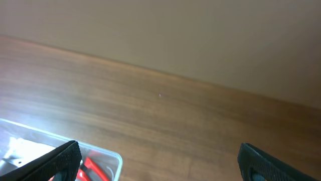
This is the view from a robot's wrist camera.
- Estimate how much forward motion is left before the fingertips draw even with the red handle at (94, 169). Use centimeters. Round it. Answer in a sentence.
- The along-axis distance from the fingertips to the red handle at (94, 169) works out to 22 cm.
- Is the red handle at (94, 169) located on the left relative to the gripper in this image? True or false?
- true
